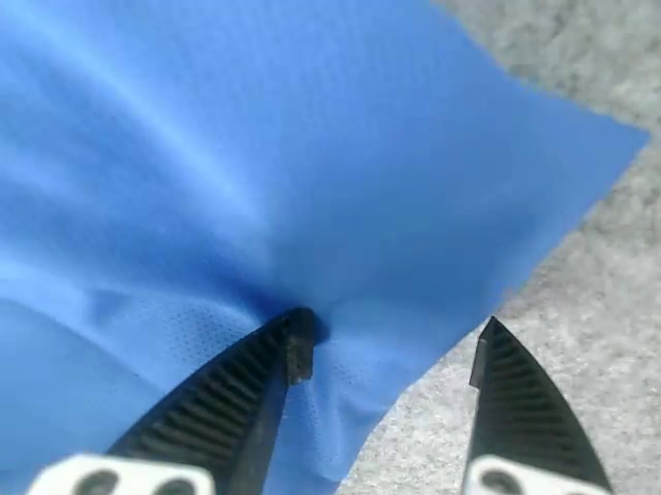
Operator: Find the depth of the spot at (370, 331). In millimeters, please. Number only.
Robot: 127
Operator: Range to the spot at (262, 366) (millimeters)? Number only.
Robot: 104
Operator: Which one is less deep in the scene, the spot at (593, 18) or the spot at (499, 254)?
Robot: spot at (593, 18)
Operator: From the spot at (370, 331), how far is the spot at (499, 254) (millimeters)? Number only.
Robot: 40
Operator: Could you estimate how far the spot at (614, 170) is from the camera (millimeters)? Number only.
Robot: 100
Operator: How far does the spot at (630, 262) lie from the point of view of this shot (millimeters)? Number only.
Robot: 114
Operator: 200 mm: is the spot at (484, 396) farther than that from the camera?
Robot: no
